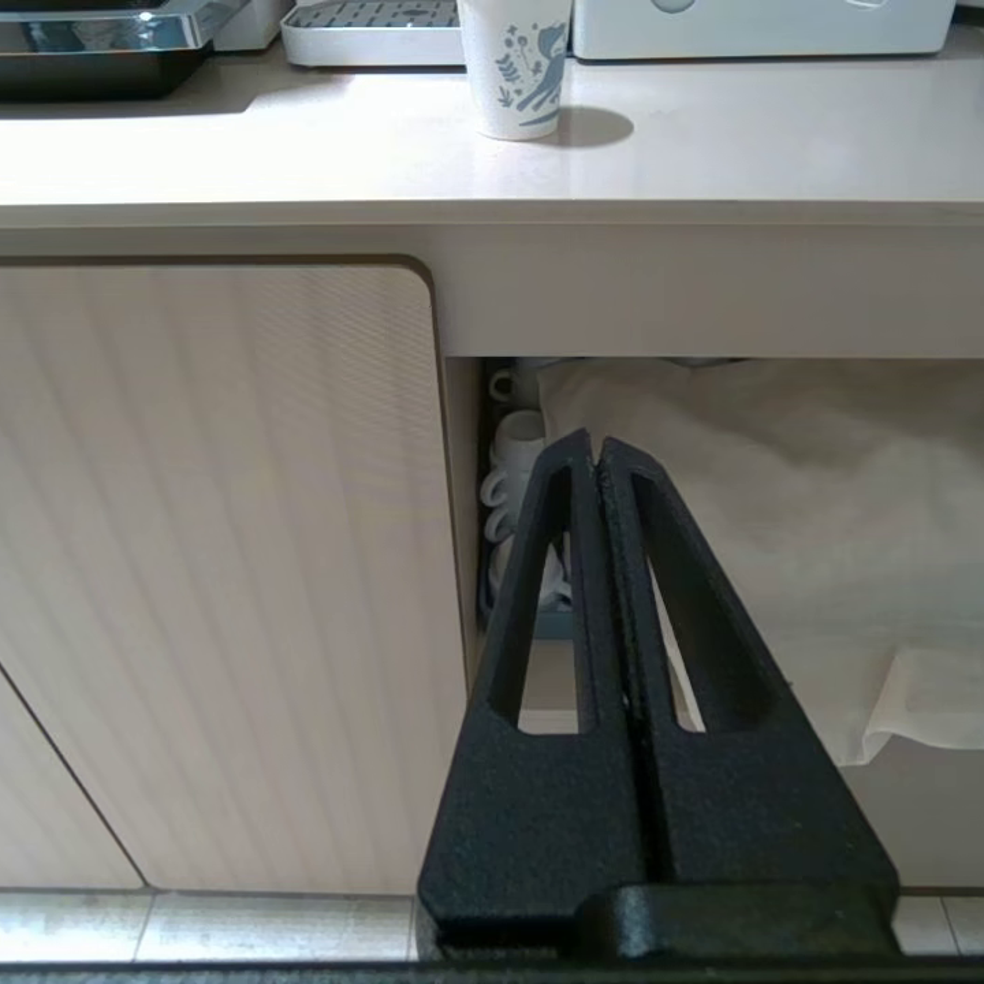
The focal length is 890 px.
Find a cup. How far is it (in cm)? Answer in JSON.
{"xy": [514, 86], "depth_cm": 52.0}
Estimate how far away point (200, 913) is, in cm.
106.9
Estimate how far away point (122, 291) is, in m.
0.513
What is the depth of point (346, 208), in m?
0.484
